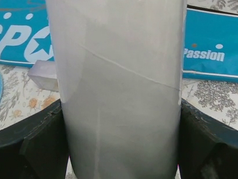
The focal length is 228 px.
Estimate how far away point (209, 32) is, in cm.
37.3
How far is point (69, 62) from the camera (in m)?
0.086
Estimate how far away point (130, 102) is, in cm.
8.5
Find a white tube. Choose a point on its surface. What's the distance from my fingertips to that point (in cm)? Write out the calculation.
Where the fingertips would meet: at (122, 100), depth: about 14.9 cm
White tube: at (119, 45), depth: about 7.8 cm
Ahead = object depth - fingertip depth = 7.8 - 14.9 = -7.1 cm
Right of the fingertips: about 0.0 cm
Down from the fingertips: about -2.8 cm
Straight-line distance = sqrt(ahead^2 + right^2 + down^2) = sqrt((-7.1)^2 + 0.0^2 + (-2.8)^2) = 7.6 cm
